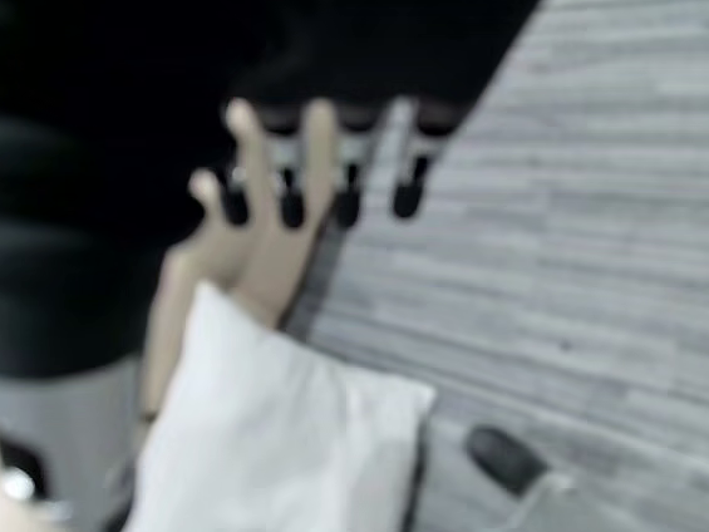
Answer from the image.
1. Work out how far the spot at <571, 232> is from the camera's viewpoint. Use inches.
25.2 in
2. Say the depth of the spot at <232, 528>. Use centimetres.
43.4 cm
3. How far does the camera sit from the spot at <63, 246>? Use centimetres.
6.2 cm
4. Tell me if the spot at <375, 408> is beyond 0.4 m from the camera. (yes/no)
Yes
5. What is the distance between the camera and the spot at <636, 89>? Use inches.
27.3 in
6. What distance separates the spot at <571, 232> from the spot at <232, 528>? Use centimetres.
62.4 cm
